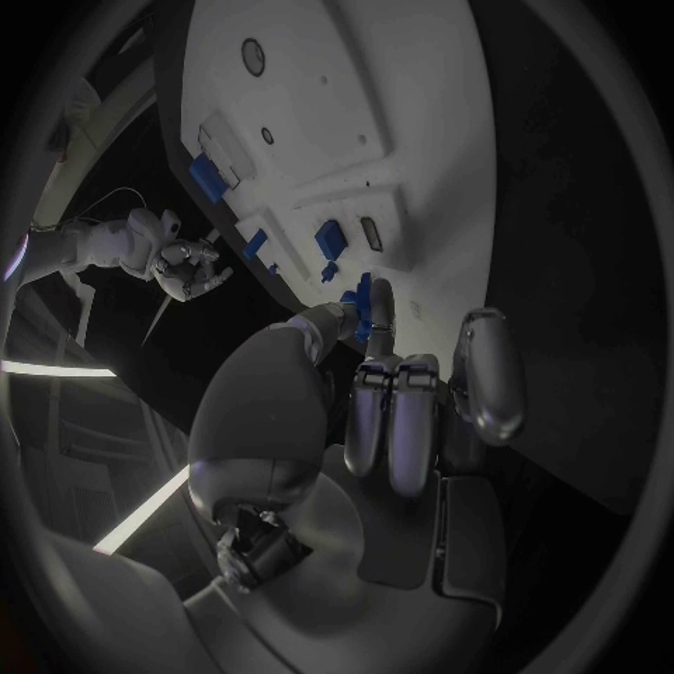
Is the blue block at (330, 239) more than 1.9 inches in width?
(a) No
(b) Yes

(a)

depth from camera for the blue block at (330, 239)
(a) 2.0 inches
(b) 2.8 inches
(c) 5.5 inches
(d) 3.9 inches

(c)

